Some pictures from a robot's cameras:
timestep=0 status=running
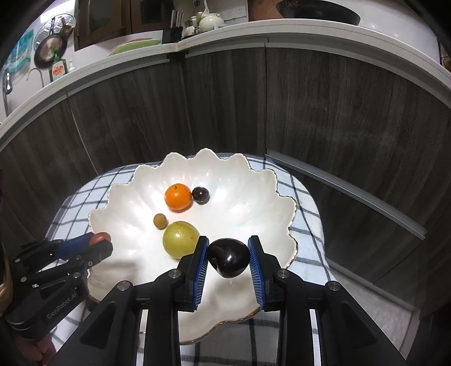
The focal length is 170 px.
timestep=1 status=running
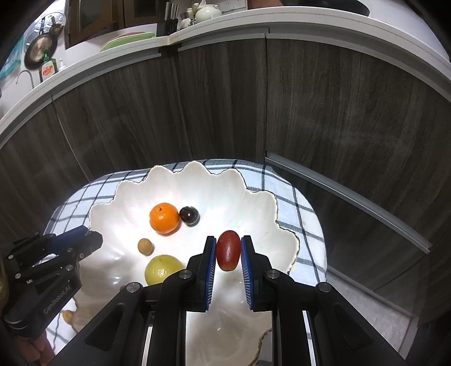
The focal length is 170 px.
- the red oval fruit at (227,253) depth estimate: 0.11 m
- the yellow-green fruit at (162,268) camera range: 0.15 m
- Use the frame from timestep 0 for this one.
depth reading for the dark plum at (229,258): 0.10 m
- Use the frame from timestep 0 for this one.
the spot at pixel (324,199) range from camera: 0.45 m
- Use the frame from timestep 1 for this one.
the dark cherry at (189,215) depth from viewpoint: 0.24 m
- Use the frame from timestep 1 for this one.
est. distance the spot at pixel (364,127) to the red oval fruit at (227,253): 0.34 m
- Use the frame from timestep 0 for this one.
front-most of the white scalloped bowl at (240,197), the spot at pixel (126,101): the white scalloped bowl at (240,197)
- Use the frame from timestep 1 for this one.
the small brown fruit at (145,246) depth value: 0.21 m
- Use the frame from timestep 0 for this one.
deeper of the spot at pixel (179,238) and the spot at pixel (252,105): the spot at pixel (252,105)
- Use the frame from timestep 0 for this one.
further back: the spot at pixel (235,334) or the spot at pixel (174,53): the spot at pixel (174,53)
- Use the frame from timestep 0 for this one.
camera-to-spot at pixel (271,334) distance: 0.13 m
